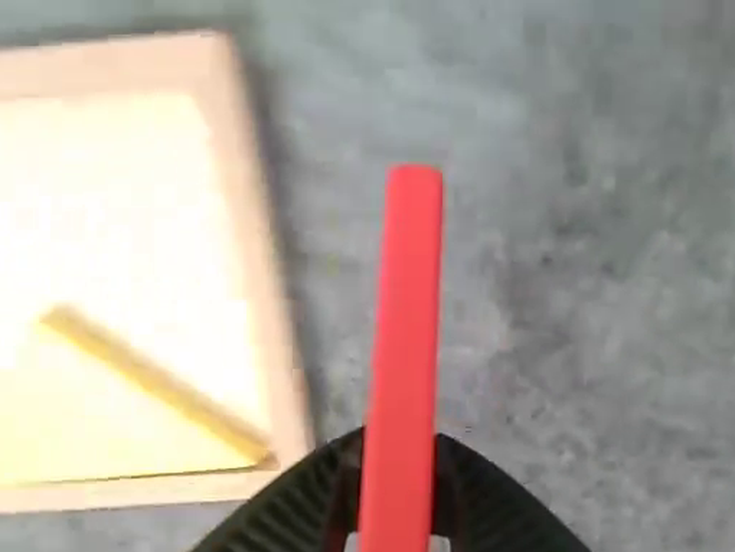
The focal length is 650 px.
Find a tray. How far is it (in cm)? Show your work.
Location: (260, 216)
Opposite edges: (110, 41), (143, 503)
Span in pixels = √((143 − 110)² + (503 − 41)²) = 463 px
Physical span ≈ 12.2 cm
Depth = focal length × physical span ÷ span in pixels = 650 × 12.2 ÷ 463 = 17.1 cm
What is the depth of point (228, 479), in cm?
18.7
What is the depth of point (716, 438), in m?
0.189
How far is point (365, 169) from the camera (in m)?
0.164
